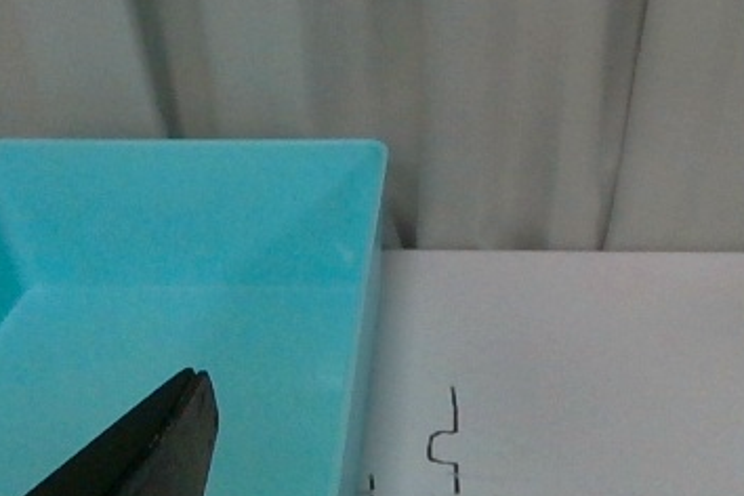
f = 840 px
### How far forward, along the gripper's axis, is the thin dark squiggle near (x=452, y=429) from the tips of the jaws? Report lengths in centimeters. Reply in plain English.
Roughly 23.6 centimeters.

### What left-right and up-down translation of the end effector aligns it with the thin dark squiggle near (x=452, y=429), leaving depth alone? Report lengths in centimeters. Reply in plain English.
1.4 centimeters to the left and 24.8 centimeters down in the gripper frame.

